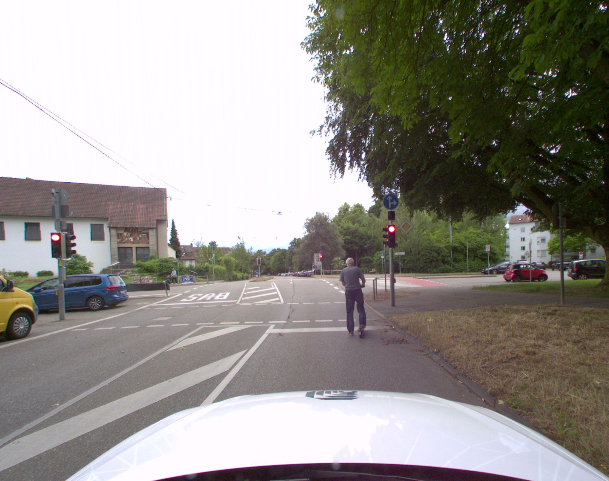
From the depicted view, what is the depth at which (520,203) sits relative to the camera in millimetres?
16309

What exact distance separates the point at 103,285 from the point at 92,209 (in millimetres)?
36457

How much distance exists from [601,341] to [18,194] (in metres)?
57.2

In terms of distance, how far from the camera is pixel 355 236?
2433 inches

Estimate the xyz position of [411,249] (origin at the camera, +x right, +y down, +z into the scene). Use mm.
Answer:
(14270, 1137, 41193)

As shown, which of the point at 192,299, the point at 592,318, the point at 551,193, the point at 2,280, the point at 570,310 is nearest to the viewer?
the point at 592,318

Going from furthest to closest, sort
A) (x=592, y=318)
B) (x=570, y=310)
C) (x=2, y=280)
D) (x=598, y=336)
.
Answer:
(x=2, y=280), (x=570, y=310), (x=592, y=318), (x=598, y=336)

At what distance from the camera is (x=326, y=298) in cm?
1591

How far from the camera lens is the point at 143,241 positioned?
44828mm

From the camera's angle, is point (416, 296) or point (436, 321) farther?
point (416, 296)

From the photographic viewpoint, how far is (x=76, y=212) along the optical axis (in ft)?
143

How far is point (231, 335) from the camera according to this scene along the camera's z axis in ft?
23.8

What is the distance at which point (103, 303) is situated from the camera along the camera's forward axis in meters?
14.4

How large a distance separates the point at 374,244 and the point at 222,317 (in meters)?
53.2

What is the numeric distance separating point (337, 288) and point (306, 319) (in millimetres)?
12503

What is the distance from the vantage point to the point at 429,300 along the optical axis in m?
12.7

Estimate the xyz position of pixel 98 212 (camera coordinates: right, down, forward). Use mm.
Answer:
(-26899, -3363, 44454)

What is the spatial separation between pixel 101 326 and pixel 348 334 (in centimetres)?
748

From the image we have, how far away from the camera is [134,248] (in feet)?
146

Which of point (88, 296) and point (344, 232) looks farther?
point (344, 232)

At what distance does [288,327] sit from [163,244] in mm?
43359

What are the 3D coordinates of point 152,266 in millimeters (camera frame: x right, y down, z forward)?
(-17908, 3187, 39059)

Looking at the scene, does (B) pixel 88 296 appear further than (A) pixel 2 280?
Yes
